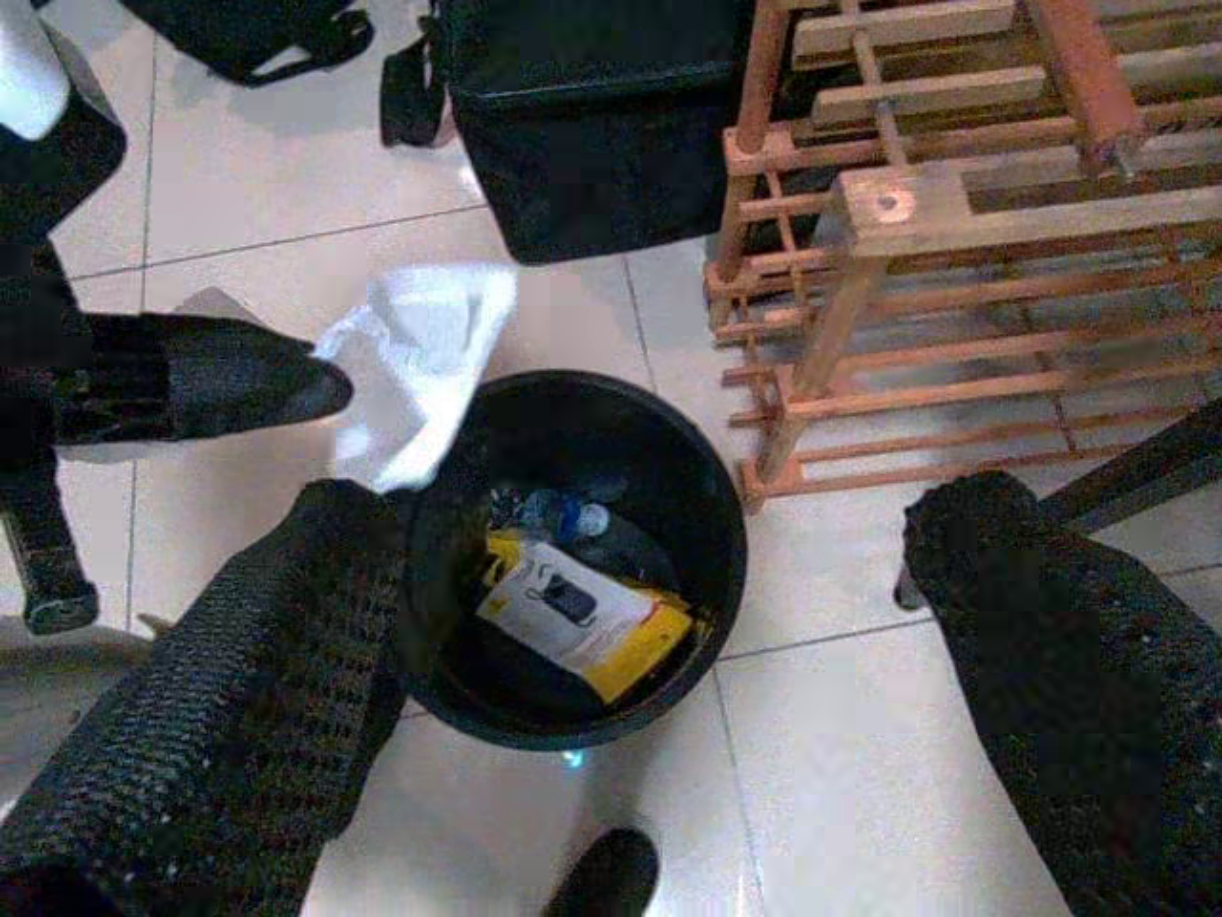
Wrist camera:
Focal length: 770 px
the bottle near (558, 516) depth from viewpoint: 65.0cm
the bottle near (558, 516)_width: 4.0cm
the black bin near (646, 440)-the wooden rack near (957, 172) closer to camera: the wooden rack
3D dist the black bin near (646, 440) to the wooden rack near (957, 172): 29.0cm
